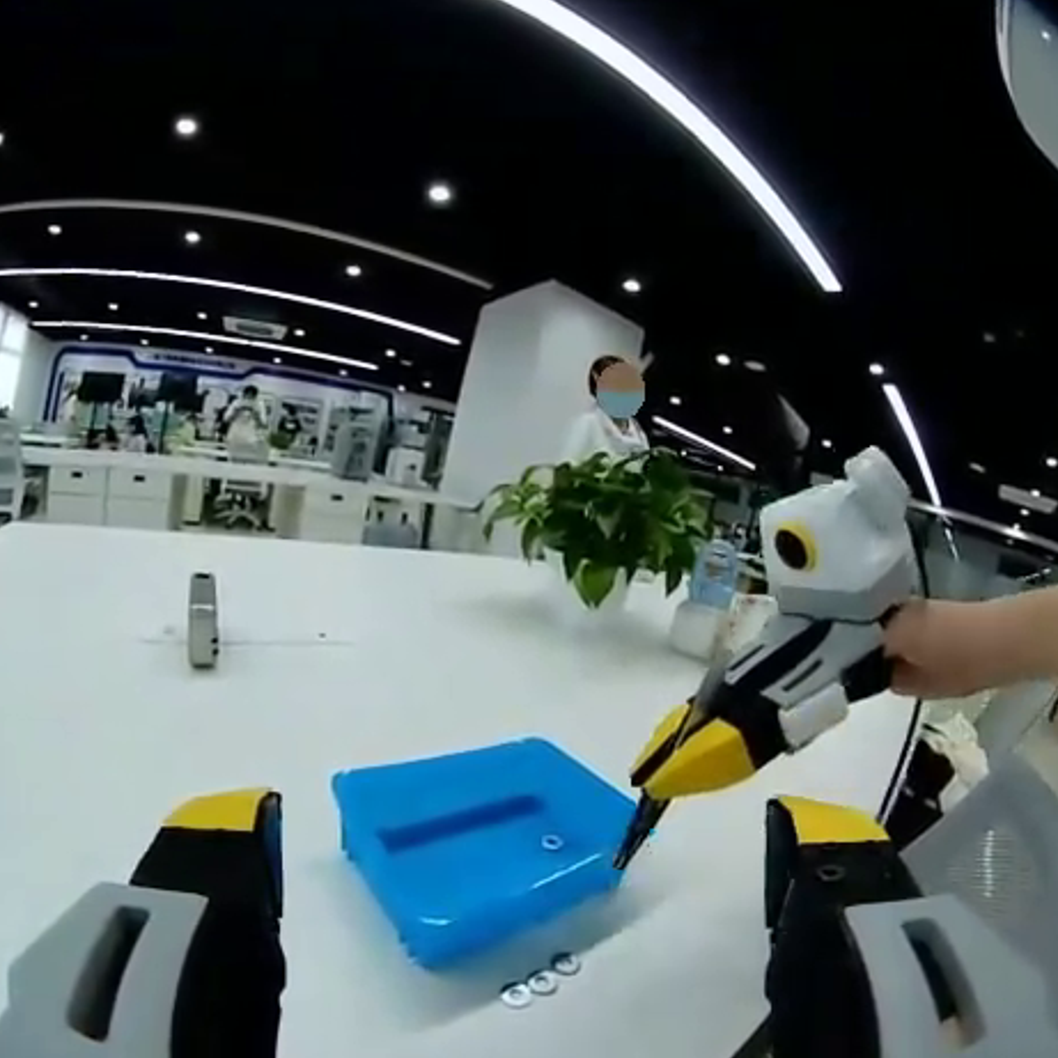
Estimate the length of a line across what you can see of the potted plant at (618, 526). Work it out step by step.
True size ≈ 32.4 cm
Edges: (522, 544), (704, 511)
Size in pixels = √((704 - 522)² + (544 - 511)²) = 185 px
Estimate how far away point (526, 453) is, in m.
3.047
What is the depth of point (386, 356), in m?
4.934
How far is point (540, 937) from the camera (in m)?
0.211
